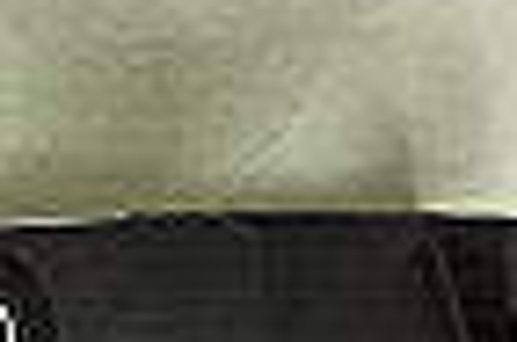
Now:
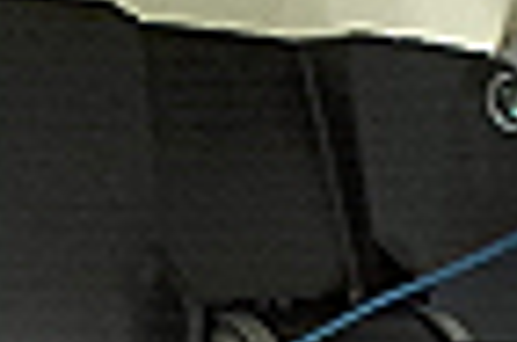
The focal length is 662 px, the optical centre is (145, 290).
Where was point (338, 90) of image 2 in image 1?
[491, 299]
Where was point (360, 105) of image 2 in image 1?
out of view
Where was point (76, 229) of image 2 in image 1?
out of view
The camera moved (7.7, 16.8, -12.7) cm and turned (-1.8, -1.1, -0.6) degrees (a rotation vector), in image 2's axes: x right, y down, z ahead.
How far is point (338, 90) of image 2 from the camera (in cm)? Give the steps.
Same point in image 1: (491, 299)
Lens distortion: small
Corrected for the turn = (491, 299) rotated by (1.8, 1.1, 0.6) degrees = (507, 282)
Parallax in y = 282 − 90 = 192 px
Pixels from centre = 282 − 290 = -8 px
Depth = (focal length × move down − pixels from centre × move ahead) ÷ parallax = (662 × 16.8 − (-8) × (-12.7)) ÷ 192 = (11121.6 − 101.6) ÷ 192 = 11020 ÷ 192 = 57.4 cm
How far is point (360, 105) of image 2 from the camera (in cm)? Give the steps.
Same point in image 1: out of view, so can't triangulate
Depth ≈ 56.2 cm
